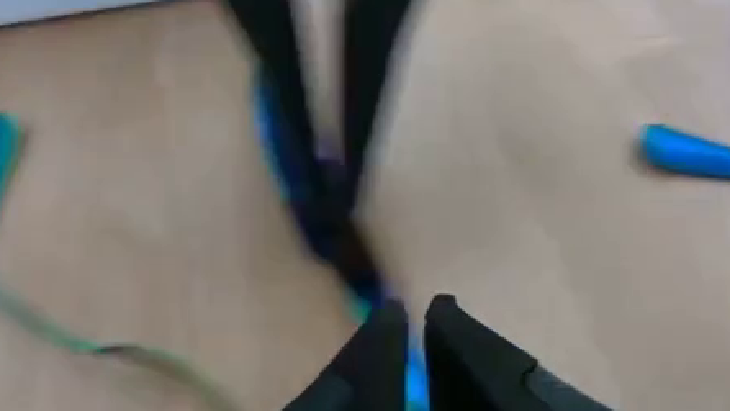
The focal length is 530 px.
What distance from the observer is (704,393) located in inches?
5.49

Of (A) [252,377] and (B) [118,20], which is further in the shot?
(B) [118,20]

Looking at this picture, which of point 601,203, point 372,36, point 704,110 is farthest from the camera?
point 704,110

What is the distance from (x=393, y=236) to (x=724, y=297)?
10.0 cm

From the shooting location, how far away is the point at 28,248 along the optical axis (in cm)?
16.5

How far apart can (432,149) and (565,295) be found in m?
0.07

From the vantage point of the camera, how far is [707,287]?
15.8cm

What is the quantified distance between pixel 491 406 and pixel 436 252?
0.10 m

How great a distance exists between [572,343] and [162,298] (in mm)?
118

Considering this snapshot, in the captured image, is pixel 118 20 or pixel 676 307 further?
pixel 118 20

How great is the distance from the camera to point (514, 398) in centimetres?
6.5

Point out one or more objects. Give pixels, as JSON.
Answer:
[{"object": "blue strip", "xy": [272, 130]}]

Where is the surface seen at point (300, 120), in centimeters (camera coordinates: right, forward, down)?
(-1.6, 12.9, -2.0)

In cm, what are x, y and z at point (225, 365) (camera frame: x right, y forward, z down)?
(-3.8, 14.3, 4.4)

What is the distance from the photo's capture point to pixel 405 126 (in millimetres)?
197

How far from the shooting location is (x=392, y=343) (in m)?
0.08

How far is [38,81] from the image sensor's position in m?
0.21

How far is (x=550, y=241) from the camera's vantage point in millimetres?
168
